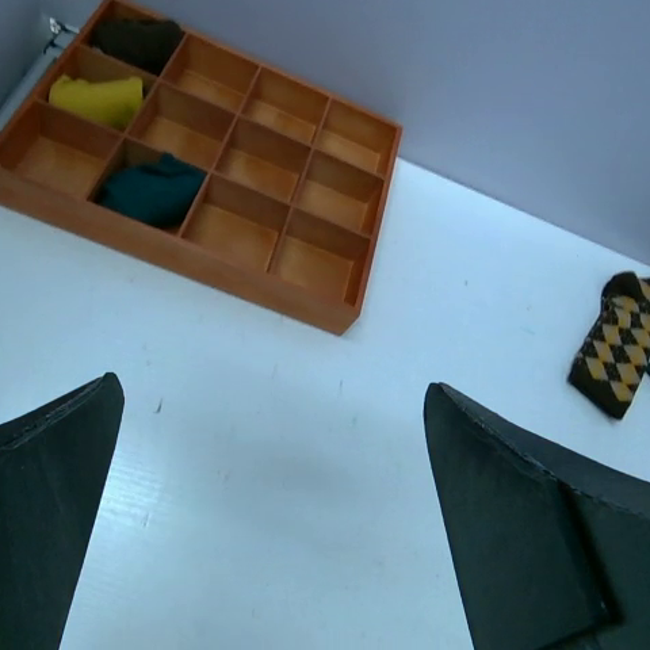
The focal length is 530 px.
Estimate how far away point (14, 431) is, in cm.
10.1
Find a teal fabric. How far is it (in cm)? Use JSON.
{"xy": [155, 192], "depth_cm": 47.1}
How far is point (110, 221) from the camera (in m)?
0.453
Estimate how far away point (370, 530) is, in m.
0.448
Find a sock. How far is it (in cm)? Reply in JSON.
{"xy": [645, 310], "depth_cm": 64.9}
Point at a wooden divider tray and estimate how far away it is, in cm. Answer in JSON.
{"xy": [278, 230], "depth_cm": 53.9}
